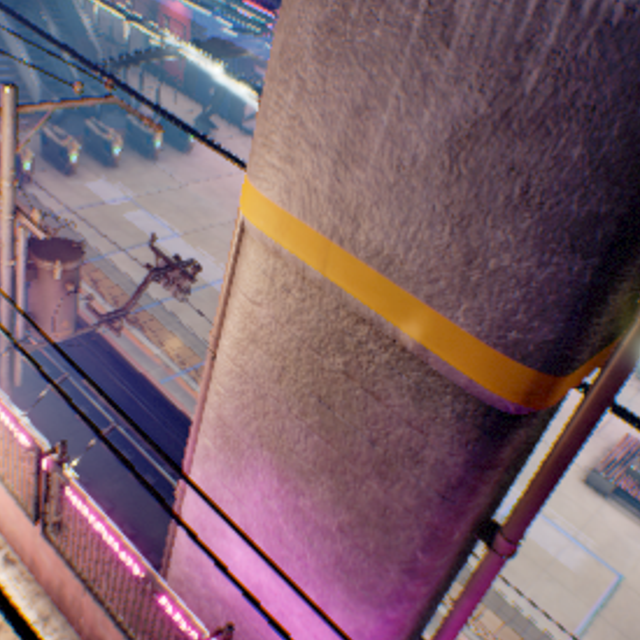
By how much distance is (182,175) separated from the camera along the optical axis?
3124cm

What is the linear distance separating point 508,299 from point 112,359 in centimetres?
1818

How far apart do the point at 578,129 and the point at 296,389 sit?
3480 mm

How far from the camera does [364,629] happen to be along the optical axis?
739 cm

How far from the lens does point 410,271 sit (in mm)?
5660

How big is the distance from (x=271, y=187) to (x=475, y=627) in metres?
13.8

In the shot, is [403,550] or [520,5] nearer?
[520,5]

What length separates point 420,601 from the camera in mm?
7190

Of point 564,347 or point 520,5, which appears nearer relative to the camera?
point 520,5

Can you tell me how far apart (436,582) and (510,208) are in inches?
158

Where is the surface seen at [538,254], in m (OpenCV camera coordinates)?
(1.41, -0.42, 4.97)

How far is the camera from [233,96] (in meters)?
36.4

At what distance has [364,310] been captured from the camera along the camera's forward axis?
6.11 m

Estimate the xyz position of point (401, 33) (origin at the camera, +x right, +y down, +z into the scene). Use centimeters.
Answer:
(53, -193, 514)

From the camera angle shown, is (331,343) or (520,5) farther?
(331,343)

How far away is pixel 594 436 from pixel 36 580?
19.5 m

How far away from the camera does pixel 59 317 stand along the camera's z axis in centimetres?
1229

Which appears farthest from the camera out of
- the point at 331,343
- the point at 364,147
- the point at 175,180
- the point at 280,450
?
the point at 175,180

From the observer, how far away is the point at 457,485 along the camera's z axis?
612cm

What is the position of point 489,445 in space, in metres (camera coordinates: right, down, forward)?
(1.30, 0.98, 5.84)

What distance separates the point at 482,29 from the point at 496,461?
321cm

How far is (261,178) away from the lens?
6.43 m

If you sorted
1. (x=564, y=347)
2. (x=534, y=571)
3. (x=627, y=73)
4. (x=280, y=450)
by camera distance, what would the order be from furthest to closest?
(x=534, y=571)
(x=280, y=450)
(x=564, y=347)
(x=627, y=73)
